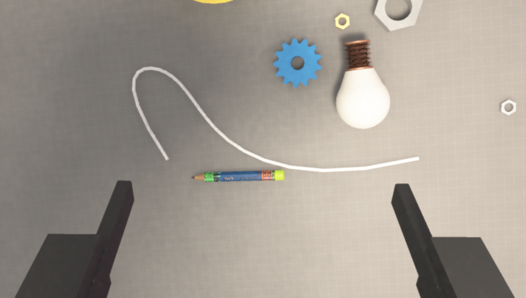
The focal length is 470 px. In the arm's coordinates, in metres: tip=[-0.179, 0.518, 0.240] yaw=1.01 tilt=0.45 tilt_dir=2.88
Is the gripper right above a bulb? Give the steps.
Bulb: pixel (361, 89)
Where the gripper would land: (298, 119)
Gap right in the picture ≈ 0.058 m
Gap up in the picture ≈ 0.032 m
Picture right, in the arm's axes = (cos(yaw), sin(yaw)) = (cos(1.01), sin(1.01)) = (0.532, 0.847)
Picture up, in the arm's axes = (-sin(yaw), cos(yaw)) = (-0.847, 0.532)
Move = gap right × picture right + gap up × picture up = 0.058 × (0.532, 0.847) + 0.032 × (-0.847, 0.532) = (0.004, 0.066) m
New position = tip + move = (-0.179, 0.518) + (0.004, 0.066) = (-0.175, 0.584) m
Length of the move = √(0.004² + 0.066²) = 0.066 m
Lined up (within 0.02 m)? 0.066 ≥ 0.02, so no
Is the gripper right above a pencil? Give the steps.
Pencil: pixel (240, 176)
Where the gripper would land: (298, 119)
Gap right in the picture ≈ -0.057 m
Gap up in the picture ≈ -0.059 m
Picture right, in the arm's axes = (cos(yaw), sin(yaw)) = (cos(1.01), sin(1.01)) = (0.532, 0.847)
Picture up, in the arm's axes = (-sin(yaw), cos(yaw)) = (-0.847, 0.532)
Move = gap right × picture right + gap up × picture up = -0.057 × (0.532, 0.847) + (-0.059) × (-0.847, 0.532) = (0.020, -0.080) m
New position = tip + move = (-0.179, 0.518) + (0.020, -0.080) = (-0.159, 0.438) m
Length of the move = √(0.020² + (-0.080)²) = 0.082 m
Lined up (within 0.02 m)? 0.082 ≥ 0.02, so no
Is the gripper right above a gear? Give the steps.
Gear: pixel (293, 53)
Where the gripper would land: (298, 119)
Gap right in the picture ≈ -0.006 m
Gap up in the picture ≈ 0.065 m
Picture right, in the arm's axes = (cos(yaw), sin(yaw)) = (cos(1.01), sin(1.01)) = (0.532, 0.847)
Picture up, in the arm's axes = (-sin(yaw), cos(yaw)) = (-0.847, 0.532)
Move = gap right × picture right + gap up × picture up = -0.006 × (0.532, 0.847) + 0.065 × (-0.847, 0.532) = (-0.058, 0.029) m
New position = tip + move = (-0.179, 0.518) + (-0.058, 0.029) = (-0.237, 0.547) m
Length of the move = √((-0.058)² + 0.029²) = 0.065 m
Lined up (within 0.02 m)? 0.065 ≥ 0.02, so no
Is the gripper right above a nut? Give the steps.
Nut: pixel (345, 18)
Where the gripper would land: (298, 119)
Gap right in the picture ≈ 0.042 m
Gap up in the picture ≈ 0.098 m
Picture right, in the arm's axes = (cos(yaw), sin(yaw)) = (cos(1.01), sin(1.01)) = (0.532, 0.847)
Picture up, in the arm's axes = (-sin(yaw), cos(yaw)) = (-0.847, 0.532)
Move = gap right × picture right + gap up × picture up = 0.042 × (0.532, 0.847) + 0.098 × (-0.847, 0.532) = (-0.061, 0.088) m
New position = tip + move = (-0.179, 0.518) + (-0.061, 0.088) = (-0.240, 0.606) m
Length of the move = √((-0.061)² + 0.088²) = 0.107 m
Lined up (within 0.02 m)? 0.107 ≥ 0.02, so no
